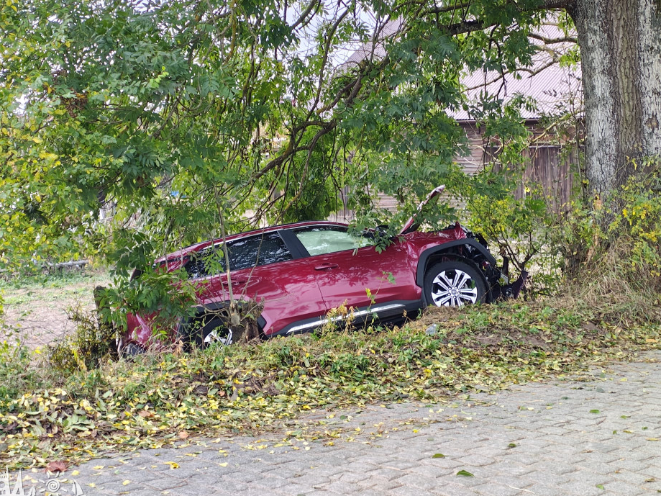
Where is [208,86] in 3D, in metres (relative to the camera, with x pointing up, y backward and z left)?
(1.64, -7.37, 1.23)

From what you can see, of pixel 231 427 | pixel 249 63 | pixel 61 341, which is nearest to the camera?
pixel 231 427

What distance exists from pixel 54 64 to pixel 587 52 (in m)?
7.04

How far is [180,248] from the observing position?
8692 mm

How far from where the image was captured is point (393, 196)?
9.37m

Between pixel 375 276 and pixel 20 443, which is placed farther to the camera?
pixel 375 276

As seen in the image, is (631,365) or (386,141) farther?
(386,141)

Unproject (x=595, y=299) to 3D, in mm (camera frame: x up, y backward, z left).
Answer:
(-671, -9296, -3440)

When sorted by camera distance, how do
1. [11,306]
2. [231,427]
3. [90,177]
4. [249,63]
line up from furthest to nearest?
[11,306] → [249,63] → [90,177] → [231,427]

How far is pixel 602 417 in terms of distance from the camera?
5769mm

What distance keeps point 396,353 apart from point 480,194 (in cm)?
293

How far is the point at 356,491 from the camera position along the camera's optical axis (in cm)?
431

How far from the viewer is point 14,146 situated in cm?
695

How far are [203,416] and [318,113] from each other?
6.12m

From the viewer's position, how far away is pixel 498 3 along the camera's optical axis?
32.3 feet

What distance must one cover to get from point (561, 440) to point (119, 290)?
191 inches

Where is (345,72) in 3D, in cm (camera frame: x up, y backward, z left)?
(274, -1132, -24)

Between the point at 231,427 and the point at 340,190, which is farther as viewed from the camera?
the point at 340,190

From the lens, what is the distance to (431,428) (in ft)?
18.6

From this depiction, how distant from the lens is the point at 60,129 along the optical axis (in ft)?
23.3

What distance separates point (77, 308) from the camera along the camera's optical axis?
29.8 ft

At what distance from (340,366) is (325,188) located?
477 centimetres

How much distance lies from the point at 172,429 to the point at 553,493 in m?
3.00
